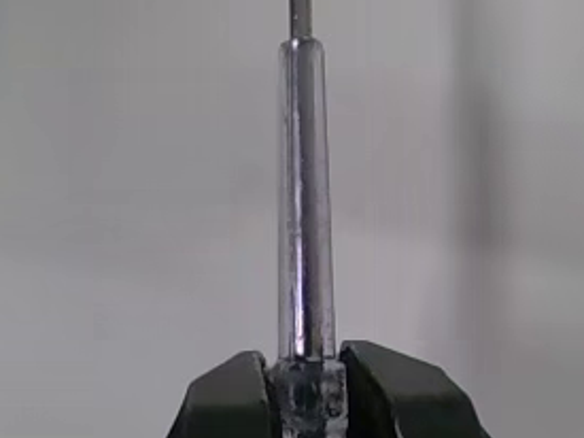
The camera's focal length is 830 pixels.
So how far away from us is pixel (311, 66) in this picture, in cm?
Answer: I'd estimate 10.9 cm.
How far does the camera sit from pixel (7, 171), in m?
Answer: Around 0.141 m.
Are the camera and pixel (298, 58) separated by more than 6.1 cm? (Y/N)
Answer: Y
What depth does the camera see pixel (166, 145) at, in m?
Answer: 0.137 m, roughly.
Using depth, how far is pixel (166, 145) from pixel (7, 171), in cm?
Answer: Roughly 2.9 cm.
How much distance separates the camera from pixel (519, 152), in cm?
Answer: About 12.9 cm from the camera.
